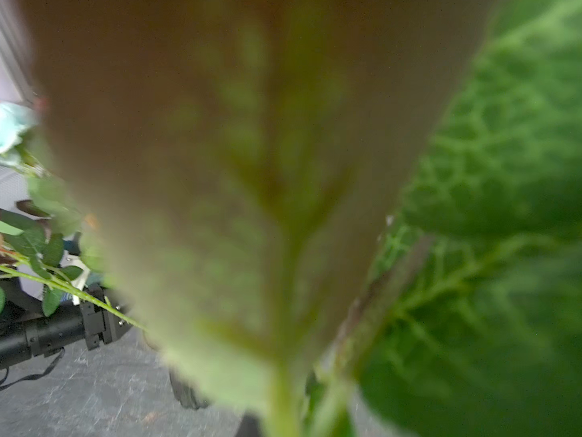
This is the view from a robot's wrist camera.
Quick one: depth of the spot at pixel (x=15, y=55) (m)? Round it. 0.59
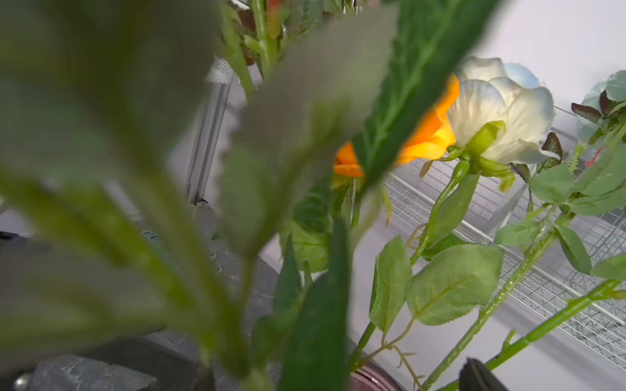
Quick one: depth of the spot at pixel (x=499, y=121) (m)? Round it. 0.19
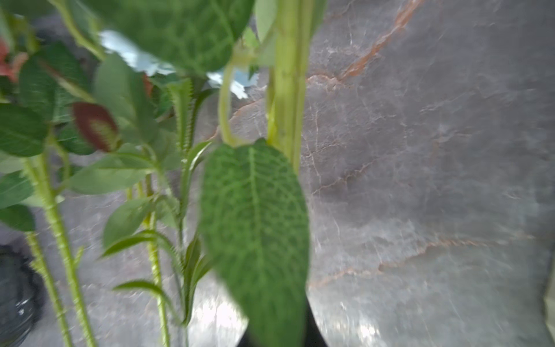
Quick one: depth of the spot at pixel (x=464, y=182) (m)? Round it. 0.11
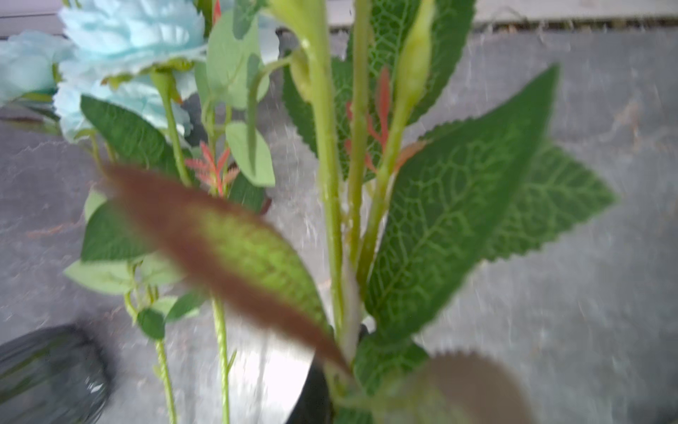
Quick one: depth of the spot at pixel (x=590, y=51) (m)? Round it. 0.15
